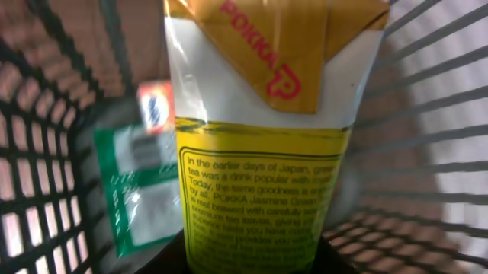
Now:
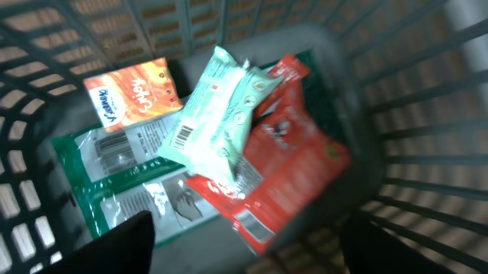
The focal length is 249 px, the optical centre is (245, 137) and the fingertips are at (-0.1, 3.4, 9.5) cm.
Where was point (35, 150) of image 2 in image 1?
[75, 138]
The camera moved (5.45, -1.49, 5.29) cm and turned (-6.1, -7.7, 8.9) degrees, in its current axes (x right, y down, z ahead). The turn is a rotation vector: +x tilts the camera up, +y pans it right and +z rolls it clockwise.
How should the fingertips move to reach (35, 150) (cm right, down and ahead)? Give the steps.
In image 1: (75, 138)
Lens distortion: small
Corrected for the turn = (75, 138) rotated by (6.1, 7.7, -8.9) degrees = (120, 134)
Parallax in x = 120 - 35 = 85 px
Pixels from centre = 120 - 245 = -125 px
Depth = (focal length * move right - pixels from centre * move ahead) / parallax = (249 * 5.45 - (-125) * 5.29) / 85 = (1357.05 - (-661.25)) / 85 = 2018.3 / 85 = 23.7 cm
Right of the camera: about -20.3 cm
Down from the camera: about 1.3 cm
From the fingertips = (right, down, depth) - fingertips = (-20.3, 1.3, 23.7) - (-0.1, 3.4, 9.5) = (-20.2, -2.1, 14.2) cm
Between the fingers? no
